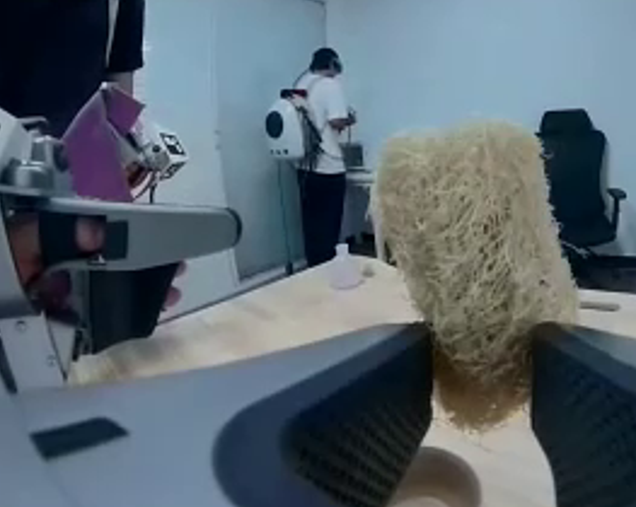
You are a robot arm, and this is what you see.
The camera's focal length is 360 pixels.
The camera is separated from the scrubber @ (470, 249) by 9.2 centimeters.
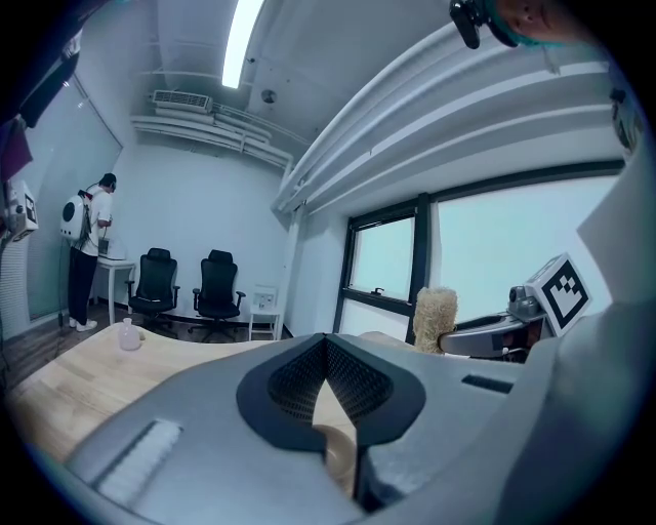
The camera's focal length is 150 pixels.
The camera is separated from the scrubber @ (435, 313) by 16.7 centimeters.
